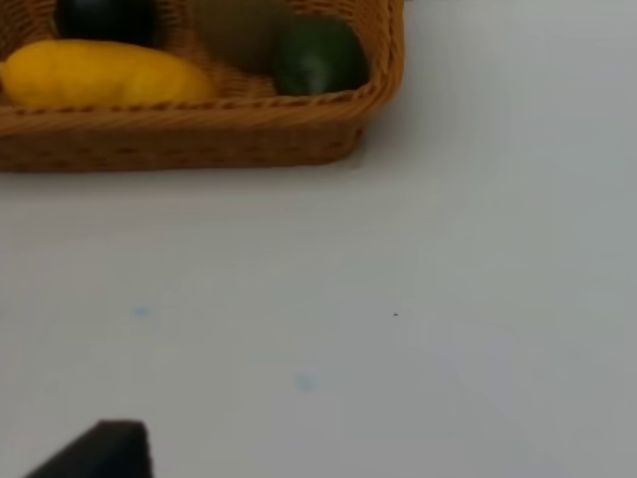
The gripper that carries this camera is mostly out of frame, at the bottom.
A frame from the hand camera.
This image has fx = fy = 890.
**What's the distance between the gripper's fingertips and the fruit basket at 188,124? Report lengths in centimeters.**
37 centimeters

